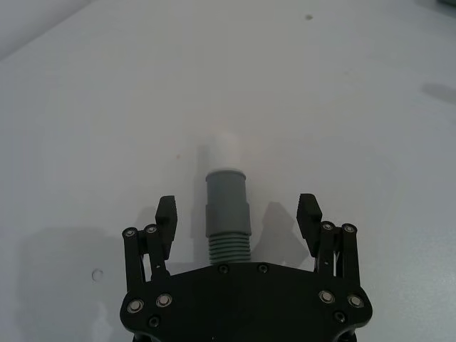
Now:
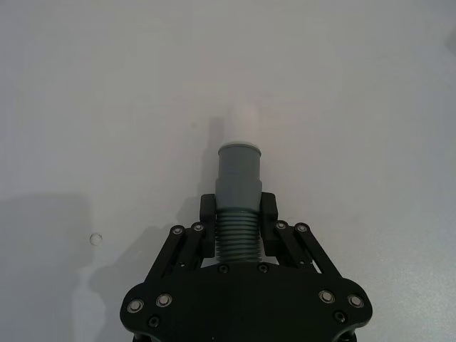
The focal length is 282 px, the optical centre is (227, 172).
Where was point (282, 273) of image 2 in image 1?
on the gripper
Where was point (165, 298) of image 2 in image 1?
on the gripper
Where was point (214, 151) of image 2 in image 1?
[202, 178]
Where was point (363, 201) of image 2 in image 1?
[344, 211]
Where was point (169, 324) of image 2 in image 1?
on the gripper
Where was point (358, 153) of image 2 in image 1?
[335, 166]
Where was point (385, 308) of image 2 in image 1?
[378, 313]
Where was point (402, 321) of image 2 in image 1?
[397, 324]
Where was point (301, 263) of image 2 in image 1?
on the gripper
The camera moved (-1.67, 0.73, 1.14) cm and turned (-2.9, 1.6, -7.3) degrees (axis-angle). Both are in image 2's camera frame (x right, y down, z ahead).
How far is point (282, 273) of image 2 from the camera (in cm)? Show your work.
Match in image 1: it moves with the camera, so can't triangulate
Estimated depth ≈ 11.2 cm
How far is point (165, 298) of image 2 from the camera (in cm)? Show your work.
Match in image 1: it moves with the camera, so can't triangulate
Estimated depth ≈ 10.2 cm
